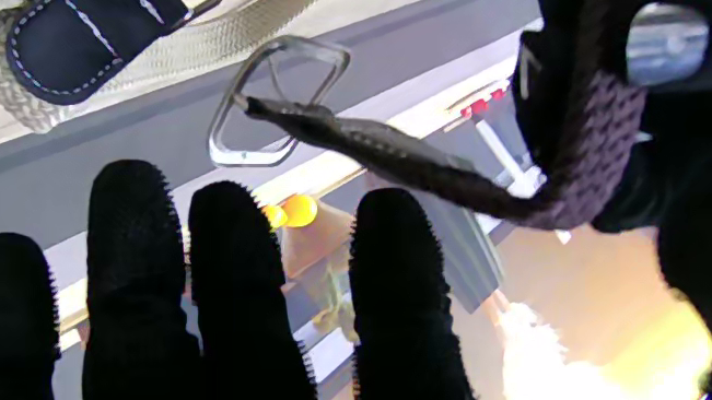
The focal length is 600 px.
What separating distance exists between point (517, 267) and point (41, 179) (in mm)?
526

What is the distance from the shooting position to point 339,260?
21.89 inches

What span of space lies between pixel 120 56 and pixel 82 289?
250 mm

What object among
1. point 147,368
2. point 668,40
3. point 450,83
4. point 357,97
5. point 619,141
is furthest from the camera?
point 450,83

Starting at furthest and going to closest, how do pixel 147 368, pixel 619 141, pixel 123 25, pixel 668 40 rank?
pixel 123 25 → pixel 619 141 → pixel 668 40 → pixel 147 368

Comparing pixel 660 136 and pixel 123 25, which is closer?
pixel 660 136

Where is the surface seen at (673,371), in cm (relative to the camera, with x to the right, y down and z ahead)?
(41.3, 22.8, 84.2)

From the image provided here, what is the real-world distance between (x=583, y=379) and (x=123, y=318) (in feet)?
2.330

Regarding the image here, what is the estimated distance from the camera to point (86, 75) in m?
0.202

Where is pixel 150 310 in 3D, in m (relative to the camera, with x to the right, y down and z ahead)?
(-0.037, 0.020, 0.102)

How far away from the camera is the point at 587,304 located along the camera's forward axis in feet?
2.568

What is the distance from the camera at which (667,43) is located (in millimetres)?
127

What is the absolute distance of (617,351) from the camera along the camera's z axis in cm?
78.2

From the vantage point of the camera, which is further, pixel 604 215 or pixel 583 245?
pixel 583 245

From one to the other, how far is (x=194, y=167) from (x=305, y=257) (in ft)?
0.416

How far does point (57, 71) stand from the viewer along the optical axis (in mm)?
198

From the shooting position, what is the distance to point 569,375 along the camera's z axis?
70.4 centimetres

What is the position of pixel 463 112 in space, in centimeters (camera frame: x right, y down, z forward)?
(13.2, -11.1, 80.2)

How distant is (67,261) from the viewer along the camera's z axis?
0.401 meters

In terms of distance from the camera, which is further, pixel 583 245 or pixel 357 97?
pixel 583 245

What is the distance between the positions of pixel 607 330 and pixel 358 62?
45.3 centimetres

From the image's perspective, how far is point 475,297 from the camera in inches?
25.80

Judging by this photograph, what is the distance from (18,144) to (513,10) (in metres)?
0.769
